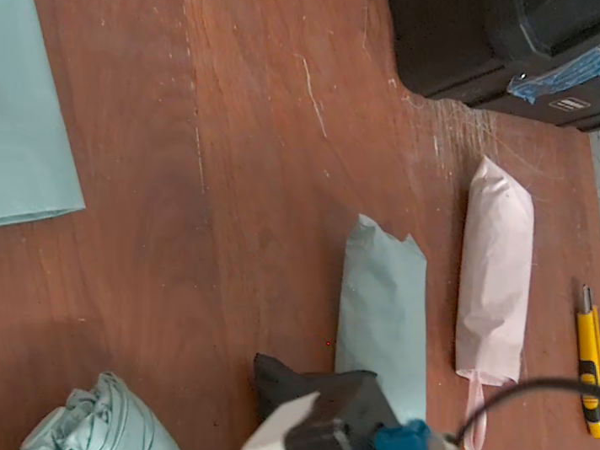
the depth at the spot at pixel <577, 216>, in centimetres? 65.7 cm
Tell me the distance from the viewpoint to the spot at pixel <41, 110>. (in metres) 0.264 m
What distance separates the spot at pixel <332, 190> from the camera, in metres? 0.398 m
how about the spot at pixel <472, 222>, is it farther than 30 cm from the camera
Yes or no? yes
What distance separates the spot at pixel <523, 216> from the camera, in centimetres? 47.9 cm
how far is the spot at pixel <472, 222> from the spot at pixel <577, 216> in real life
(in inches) 9.7 in
